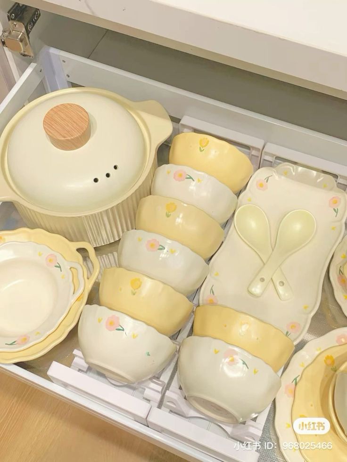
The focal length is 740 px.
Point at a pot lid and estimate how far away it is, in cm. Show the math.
Position in the image: (76, 151)
Edges: (8, 169), (143, 133)
Span in the image = √((143 − 8)² + (169 − 133)²) = 140 px
Actual span ≈ 17.4 cm
Distance from the camera = focal length × actual span ÷ span in the image = 740 × 17.4 ÷ 140 = 92.0 cm
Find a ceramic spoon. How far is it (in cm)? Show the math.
Position in the image: (260, 241)
Edges: (242, 206), (288, 299)
Span in the image = √((288 − 242)² + (299 − 206)²) = 104 px
Actual span ≈ 13.6 cm
Distance from the camera = focal length × actual span ÷ span in the image = 740 × 13.6 ÷ 104 = 96.8 cm
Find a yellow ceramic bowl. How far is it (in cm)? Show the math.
Position in the image: (244, 333)
Edges: (195, 312), (290, 353)
Span in the image = √((290 − 195)² + (353 − 312)²) = 103 px
Actual span ≈ 11.6 cm
Distance from the camera = focal length × actual span ÷ span in the image = 740 × 11.6 ÷ 103 = 83.3 cm
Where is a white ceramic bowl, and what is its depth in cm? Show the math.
Position in the image: (225, 380)
Edges: (179, 355), (269, 402)
Span in the image = √((269 − 179)² + (402 − 355)²) = 102 px
Actual span ≈ 11.1 cm
Distance from the camera = focal length × actual span ÷ span in the image = 740 × 11.1 ÷ 102 = 80.5 cm
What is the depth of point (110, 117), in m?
0.938
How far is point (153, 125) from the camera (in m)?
0.972
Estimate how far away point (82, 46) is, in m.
1.055
